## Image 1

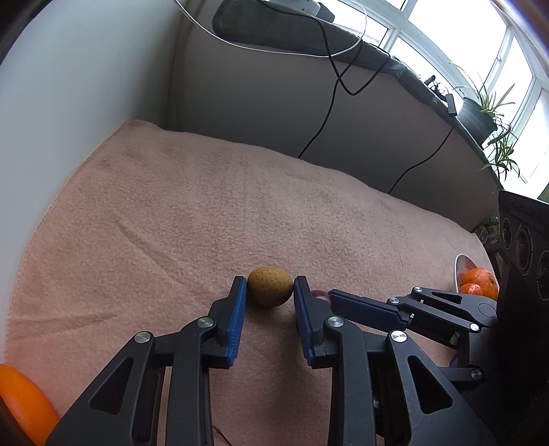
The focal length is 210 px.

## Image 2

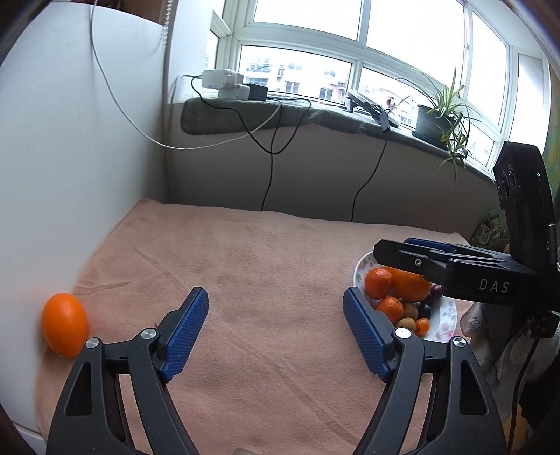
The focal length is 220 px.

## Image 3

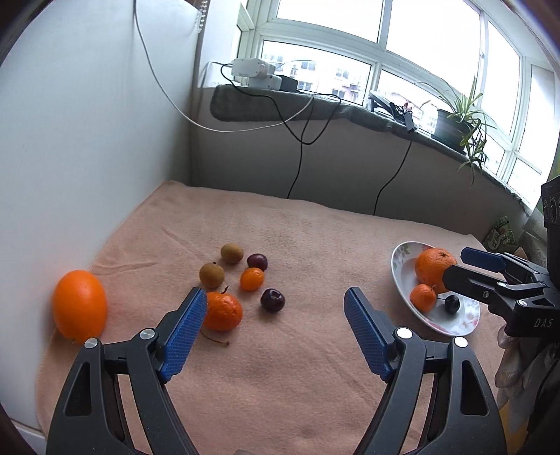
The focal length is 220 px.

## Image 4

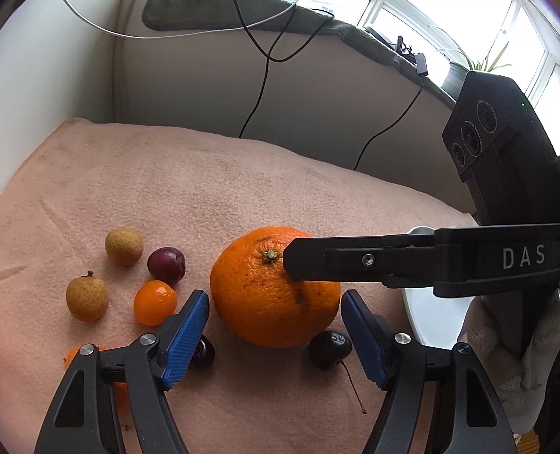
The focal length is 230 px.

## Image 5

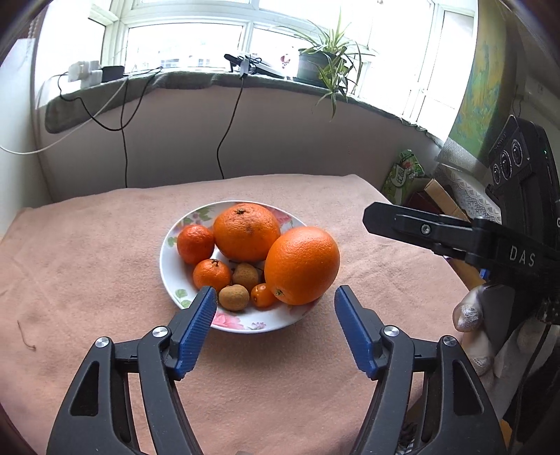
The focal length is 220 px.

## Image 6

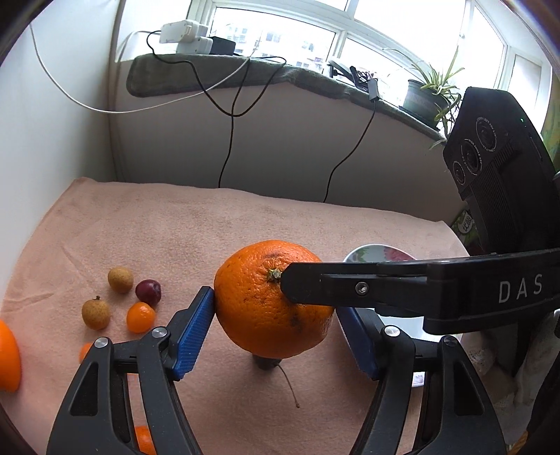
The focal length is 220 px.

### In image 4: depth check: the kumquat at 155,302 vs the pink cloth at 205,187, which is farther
the pink cloth

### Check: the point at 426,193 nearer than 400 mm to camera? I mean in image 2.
no

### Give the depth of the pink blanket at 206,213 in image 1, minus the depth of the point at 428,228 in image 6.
-235 mm

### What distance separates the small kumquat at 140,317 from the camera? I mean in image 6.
140 mm

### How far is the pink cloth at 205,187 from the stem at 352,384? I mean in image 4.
192 mm

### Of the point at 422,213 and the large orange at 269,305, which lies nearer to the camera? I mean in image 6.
the large orange at 269,305

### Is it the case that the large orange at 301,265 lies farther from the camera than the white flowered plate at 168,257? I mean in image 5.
no

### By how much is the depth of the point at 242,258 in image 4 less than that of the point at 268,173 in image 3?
396 mm

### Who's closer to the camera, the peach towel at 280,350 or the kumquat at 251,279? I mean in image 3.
the peach towel

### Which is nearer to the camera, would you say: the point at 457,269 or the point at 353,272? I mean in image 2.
the point at 457,269

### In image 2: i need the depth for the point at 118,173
292 mm

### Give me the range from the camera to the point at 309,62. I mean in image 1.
246 mm

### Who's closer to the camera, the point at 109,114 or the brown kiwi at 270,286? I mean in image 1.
the brown kiwi at 270,286

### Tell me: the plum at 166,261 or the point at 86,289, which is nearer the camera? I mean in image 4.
the point at 86,289

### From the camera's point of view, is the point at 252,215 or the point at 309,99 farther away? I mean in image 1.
the point at 309,99

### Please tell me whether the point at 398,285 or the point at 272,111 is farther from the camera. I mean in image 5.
the point at 272,111

